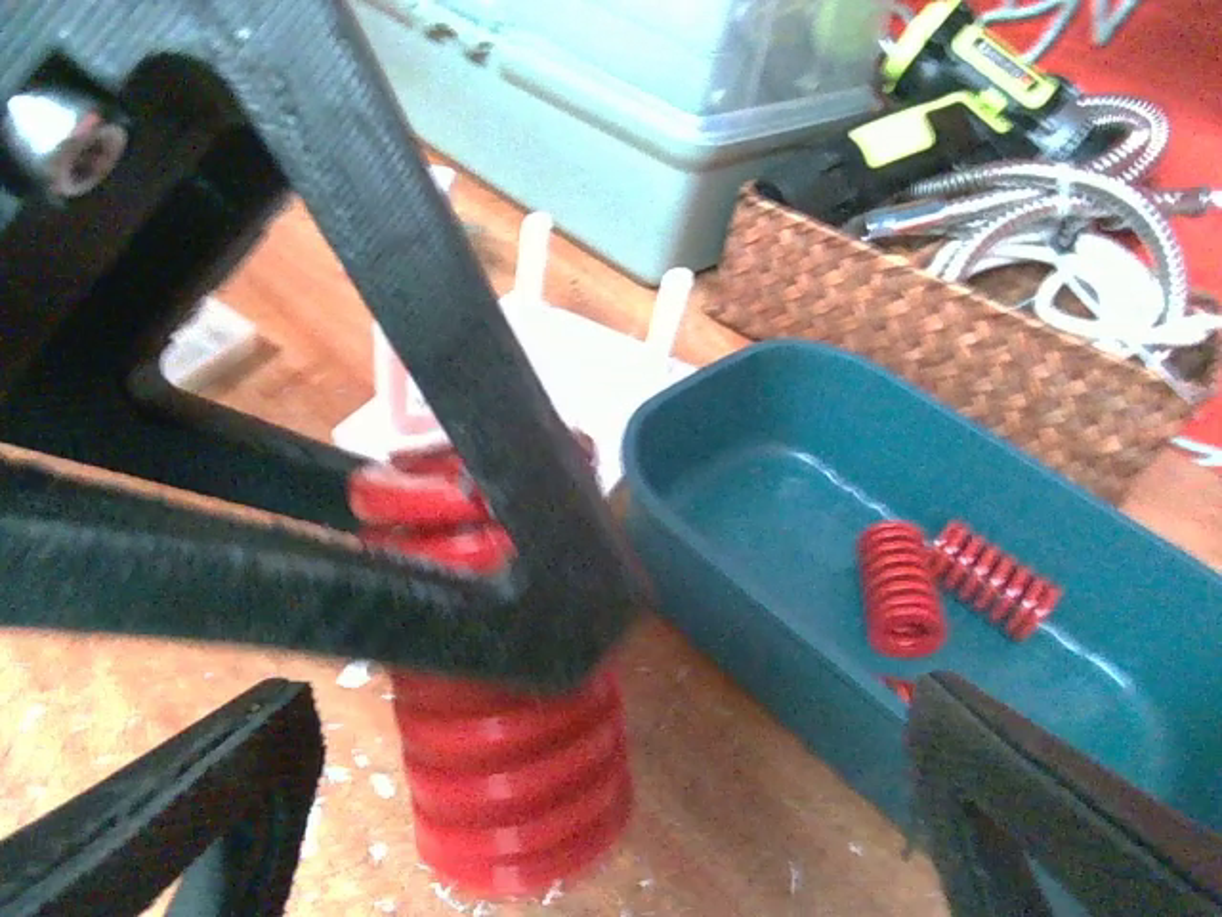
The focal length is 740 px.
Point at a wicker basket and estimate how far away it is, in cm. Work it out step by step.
Location: (1089, 411)
Opposite edges: (728, 245), (1163, 442)
Size in pixels = √((1163 - 728)² + (442 - 245)²) = 478 px
True size ≈ 24.8 cm
Depth = focal length · true size / size in pixels = 740 · 24.8 / 478 = 38.4 cm
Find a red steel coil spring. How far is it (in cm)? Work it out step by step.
Location: (974, 568)
Opposite edges: (973, 607), (1008, 554)
Size in pixels = √((1008 - 973)² + (607 - 554)²) = 64 px
True size ≈ 2.7 cm
Depth = focal length · true size / size in pixels = 740 · 2.7 / 64 = 31.2 cm
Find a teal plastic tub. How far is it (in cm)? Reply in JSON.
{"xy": [760, 463], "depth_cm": 37.9}
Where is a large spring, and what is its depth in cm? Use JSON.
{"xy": [520, 782], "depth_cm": 8.4}
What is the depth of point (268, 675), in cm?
25.6
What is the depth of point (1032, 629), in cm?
31.1
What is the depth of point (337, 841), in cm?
22.2
